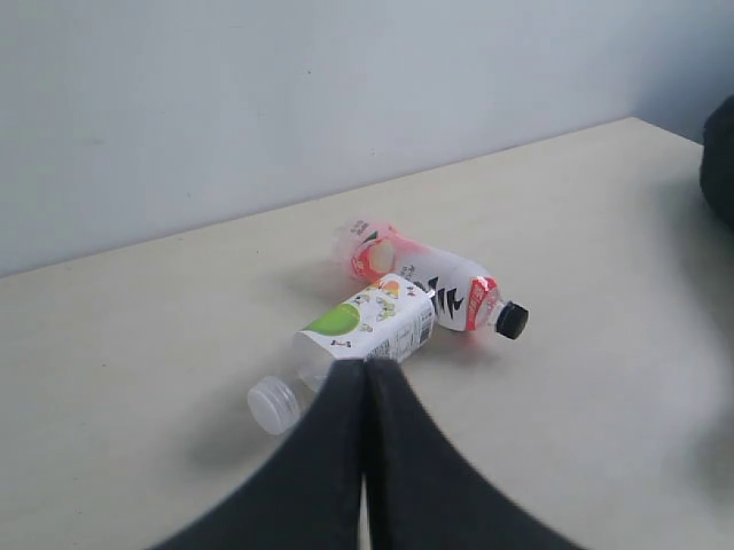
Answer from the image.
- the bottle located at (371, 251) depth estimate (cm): 55.0
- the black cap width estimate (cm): 2.4
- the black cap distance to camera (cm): 49.9
